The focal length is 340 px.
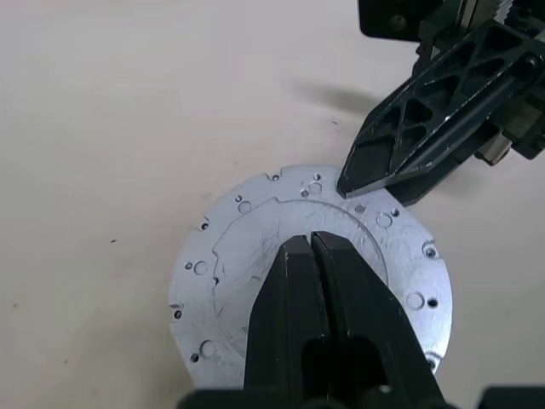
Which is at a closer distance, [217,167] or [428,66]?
[428,66]

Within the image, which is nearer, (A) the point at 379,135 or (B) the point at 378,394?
(B) the point at 378,394

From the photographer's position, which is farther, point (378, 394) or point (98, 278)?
point (98, 278)

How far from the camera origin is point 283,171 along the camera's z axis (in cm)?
12.6

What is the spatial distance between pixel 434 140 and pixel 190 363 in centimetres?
10.1

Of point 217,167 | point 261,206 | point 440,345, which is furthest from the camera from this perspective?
point 217,167

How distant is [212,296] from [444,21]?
0.131 meters

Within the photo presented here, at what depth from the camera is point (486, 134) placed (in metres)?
0.127

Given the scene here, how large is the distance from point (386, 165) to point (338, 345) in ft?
0.247

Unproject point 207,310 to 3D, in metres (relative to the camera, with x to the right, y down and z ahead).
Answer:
(-0.020, 0.031, 0.101)

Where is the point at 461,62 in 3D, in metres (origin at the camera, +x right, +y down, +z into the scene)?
(0.063, -0.048, 0.111)

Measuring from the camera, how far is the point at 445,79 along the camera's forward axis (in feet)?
0.358

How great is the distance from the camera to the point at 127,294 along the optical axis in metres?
0.136

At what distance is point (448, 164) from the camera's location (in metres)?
0.129

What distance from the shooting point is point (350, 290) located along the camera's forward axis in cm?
6.7

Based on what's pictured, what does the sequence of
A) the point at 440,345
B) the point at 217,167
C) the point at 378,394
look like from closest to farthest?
the point at 378,394 < the point at 440,345 < the point at 217,167

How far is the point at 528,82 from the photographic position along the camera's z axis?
105 millimetres

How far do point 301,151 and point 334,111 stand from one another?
4.4 centimetres

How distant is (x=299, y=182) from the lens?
0.123 meters

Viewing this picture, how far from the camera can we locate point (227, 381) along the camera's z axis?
9.1 cm

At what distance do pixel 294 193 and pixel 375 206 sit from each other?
28 mm

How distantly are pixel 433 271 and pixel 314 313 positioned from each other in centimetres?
5.5

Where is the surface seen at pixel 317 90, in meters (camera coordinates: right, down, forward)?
(0.031, -0.080, 0.231)
